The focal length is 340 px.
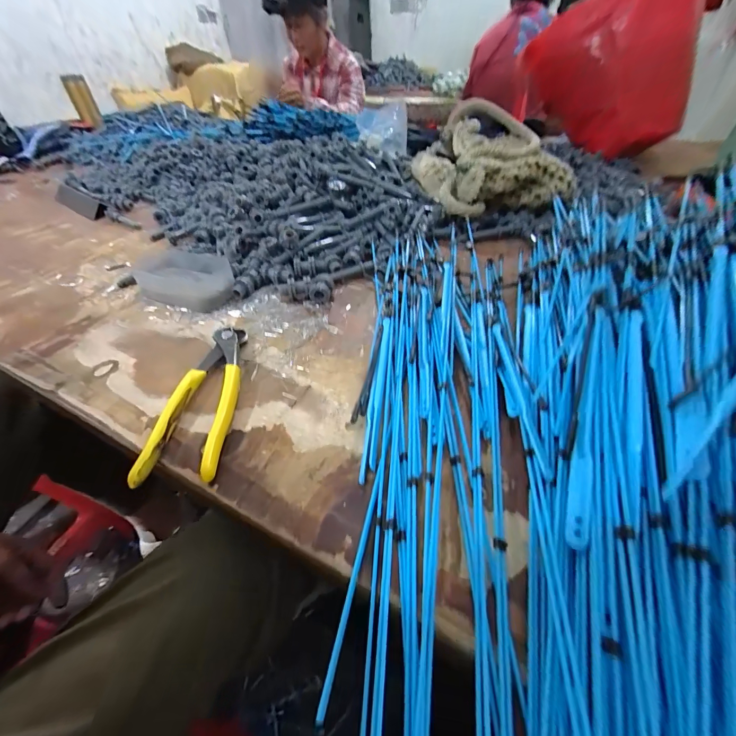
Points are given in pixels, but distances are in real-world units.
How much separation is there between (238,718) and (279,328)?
2.815 feet

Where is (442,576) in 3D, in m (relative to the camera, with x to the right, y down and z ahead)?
(0.040, 0.111, 0.181)

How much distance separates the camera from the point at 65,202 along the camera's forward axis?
2.445 feet

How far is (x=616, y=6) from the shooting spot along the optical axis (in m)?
0.605

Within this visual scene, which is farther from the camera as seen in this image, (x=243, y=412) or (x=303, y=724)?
(x=303, y=724)

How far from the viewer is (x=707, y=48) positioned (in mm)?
1113

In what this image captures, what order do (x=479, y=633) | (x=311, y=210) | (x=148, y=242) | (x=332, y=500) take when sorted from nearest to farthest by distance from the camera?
(x=479, y=633), (x=332, y=500), (x=311, y=210), (x=148, y=242)

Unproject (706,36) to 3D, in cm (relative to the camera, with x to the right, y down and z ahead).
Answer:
(109.1, -106.9, 109.3)

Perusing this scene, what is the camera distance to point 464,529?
0.196m

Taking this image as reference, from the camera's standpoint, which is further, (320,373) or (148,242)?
(148,242)

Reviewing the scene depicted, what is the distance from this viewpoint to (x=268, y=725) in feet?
2.295

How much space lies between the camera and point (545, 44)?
2.210 feet

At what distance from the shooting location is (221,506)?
226 mm

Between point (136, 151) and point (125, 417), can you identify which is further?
point (136, 151)

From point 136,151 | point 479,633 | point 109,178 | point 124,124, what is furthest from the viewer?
point 124,124

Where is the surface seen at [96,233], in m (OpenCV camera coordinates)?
(-0.482, -0.239, 0.603)

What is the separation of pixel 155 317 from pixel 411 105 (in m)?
2.613

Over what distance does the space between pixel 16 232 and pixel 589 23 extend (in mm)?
1151

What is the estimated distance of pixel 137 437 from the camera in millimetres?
263

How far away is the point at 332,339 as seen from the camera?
0.339m

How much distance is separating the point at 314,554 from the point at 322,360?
16.8 cm

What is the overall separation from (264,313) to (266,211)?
7.52 inches

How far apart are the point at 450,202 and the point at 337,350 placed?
298 millimetres
